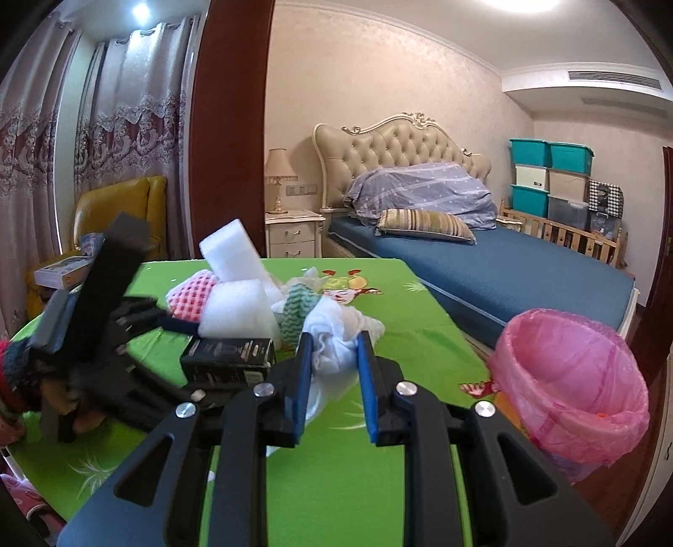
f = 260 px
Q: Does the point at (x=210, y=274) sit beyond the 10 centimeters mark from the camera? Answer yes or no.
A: yes
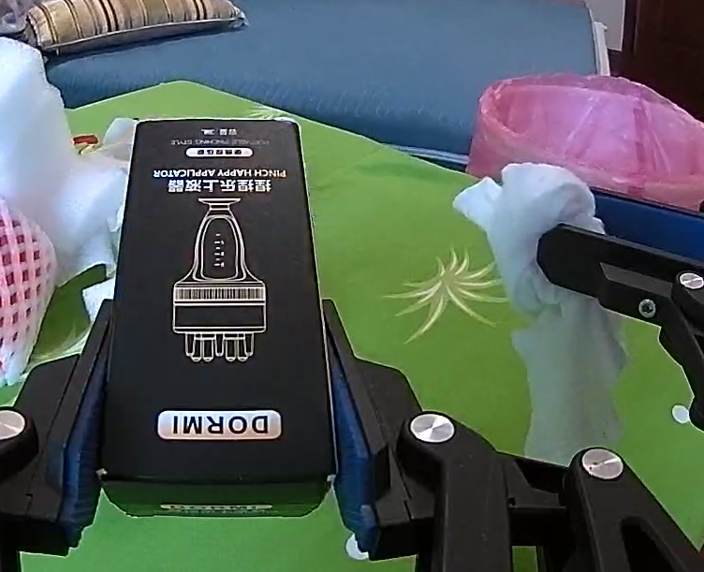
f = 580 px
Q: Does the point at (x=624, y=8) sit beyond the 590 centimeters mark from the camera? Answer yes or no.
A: no
